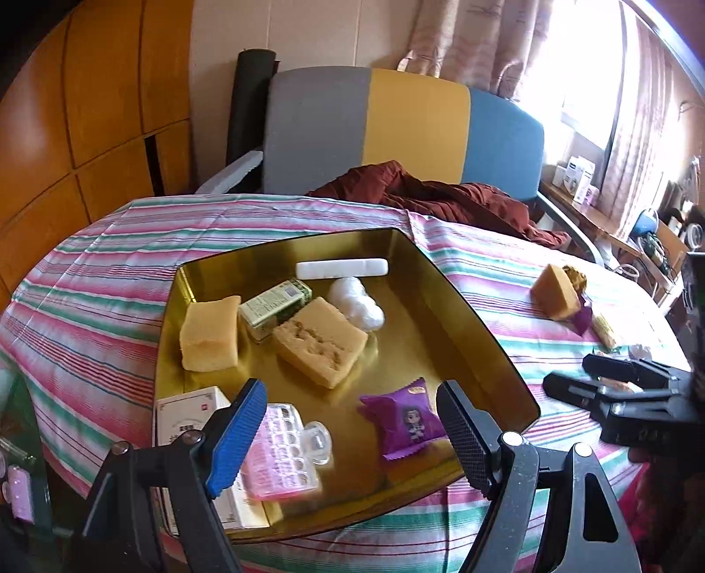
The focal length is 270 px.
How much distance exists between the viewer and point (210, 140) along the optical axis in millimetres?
1021

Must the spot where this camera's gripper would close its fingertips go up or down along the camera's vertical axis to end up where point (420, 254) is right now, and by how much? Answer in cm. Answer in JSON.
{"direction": "up", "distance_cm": 9.4}

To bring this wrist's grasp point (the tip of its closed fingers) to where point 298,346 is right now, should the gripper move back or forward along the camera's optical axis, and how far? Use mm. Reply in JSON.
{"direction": "forward", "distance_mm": 85}

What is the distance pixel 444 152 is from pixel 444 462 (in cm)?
97.0

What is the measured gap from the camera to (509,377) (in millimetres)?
191

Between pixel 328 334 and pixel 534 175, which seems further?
pixel 534 175

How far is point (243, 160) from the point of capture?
0.77m

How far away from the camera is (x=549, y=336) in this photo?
29.2cm

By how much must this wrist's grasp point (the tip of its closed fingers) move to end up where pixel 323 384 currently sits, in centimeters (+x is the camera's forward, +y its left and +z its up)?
(7.9, 2.1, -2.6)

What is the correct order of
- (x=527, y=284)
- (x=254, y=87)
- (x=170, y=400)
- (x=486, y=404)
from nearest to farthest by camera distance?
(x=170, y=400)
(x=486, y=404)
(x=527, y=284)
(x=254, y=87)

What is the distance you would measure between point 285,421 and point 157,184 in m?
1.18

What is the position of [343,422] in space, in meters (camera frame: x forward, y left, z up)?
(0.204, 0.006, -0.092)

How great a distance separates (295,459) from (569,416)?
280 mm

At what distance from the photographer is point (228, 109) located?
92.1 cm

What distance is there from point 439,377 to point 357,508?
0.14 metres

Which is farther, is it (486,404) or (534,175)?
(534,175)

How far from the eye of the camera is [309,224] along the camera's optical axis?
0.42 m

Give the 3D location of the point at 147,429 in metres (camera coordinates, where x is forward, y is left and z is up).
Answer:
(0.172, 0.181, -0.108)

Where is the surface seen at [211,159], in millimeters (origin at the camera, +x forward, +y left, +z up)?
(1089, 703, 752)

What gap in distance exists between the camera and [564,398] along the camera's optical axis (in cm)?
12.1

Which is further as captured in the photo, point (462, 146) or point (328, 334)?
point (462, 146)

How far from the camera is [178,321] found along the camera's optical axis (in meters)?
0.23

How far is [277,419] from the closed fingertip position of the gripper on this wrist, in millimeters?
72

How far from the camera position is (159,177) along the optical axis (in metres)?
0.82

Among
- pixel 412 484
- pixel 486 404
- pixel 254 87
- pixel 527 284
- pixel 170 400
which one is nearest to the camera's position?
pixel 170 400

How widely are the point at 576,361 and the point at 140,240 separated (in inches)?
29.01

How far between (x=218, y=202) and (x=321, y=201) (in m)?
0.22
